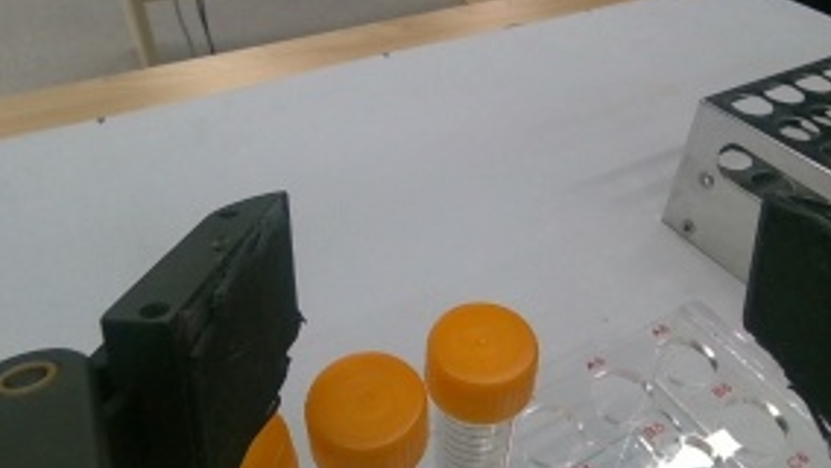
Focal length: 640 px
Planning a pinch grasp on the orange cap at (481, 346): how wide is it? Roughly is fine. Say it as you would aloud.
Nineteen millimetres.
distance from camera to the perforated metal rack at (800, 133)? Roughly is fine. Say it as you would aloud.
Two hundred seventy-six millimetres.
Camera-to-orange cap at (481, 346) range? Roughly is fine. Say it as you would aloud.
One hundred fourteen millimetres.
